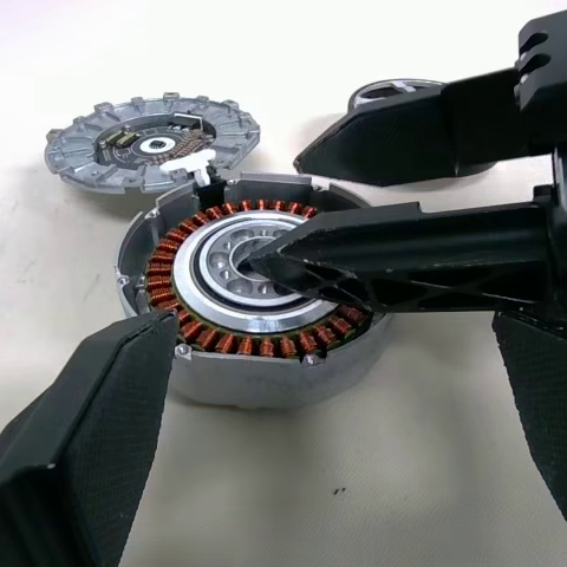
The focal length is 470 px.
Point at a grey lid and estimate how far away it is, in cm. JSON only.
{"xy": [169, 123], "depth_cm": 22.9}
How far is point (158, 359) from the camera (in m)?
0.09
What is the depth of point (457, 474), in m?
0.13
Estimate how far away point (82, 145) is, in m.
0.20
